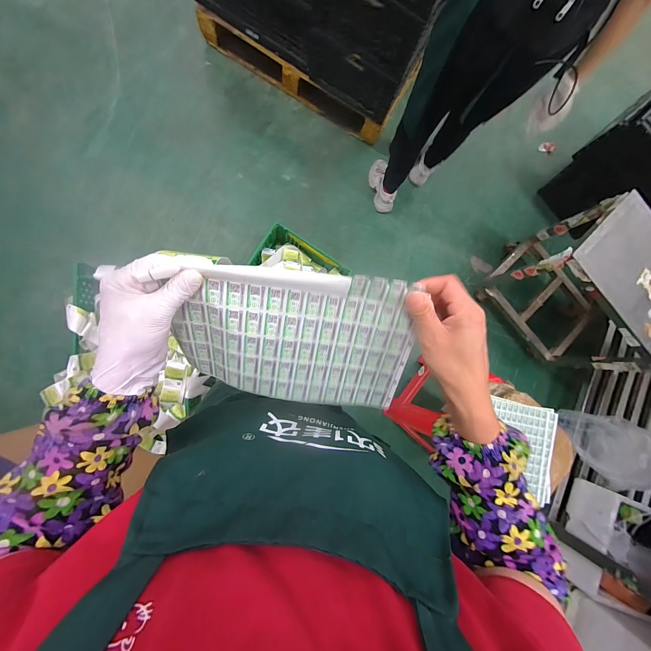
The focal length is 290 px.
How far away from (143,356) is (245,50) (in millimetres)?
2020

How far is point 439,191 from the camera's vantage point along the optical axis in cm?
155.4

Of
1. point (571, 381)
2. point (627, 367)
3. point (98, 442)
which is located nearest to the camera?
point (98, 442)

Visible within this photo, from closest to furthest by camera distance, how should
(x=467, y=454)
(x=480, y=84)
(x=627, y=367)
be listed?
1. (x=467, y=454)
2. (x=480, y=84)
3. (x=627, y=367)

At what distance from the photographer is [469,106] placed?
2.833 feet

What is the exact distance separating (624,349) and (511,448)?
1.66 meters

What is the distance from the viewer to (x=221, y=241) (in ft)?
5.09

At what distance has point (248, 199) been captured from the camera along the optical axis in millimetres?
1621

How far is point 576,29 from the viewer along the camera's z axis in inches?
26.56

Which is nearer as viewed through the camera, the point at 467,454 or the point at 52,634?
the point at 52,634

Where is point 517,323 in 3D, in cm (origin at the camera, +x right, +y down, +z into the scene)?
(96.6, -0.8, 146.2)

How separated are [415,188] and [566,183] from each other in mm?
754

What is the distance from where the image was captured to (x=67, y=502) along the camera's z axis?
0.28m

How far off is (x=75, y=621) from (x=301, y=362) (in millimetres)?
238

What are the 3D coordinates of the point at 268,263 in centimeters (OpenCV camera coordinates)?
(-27.7, -30.3, 140.6)

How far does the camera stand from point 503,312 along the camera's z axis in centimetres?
144.8

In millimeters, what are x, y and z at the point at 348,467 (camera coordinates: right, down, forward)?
(22, 136, 277)

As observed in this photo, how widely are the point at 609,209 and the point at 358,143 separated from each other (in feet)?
3.89

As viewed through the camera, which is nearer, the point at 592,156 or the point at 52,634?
the point at 52,634

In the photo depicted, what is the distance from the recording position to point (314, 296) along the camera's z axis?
300 mm

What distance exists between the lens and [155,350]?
27.0 cm

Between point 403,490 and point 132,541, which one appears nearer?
point 132,541

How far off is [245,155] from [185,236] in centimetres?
56.2
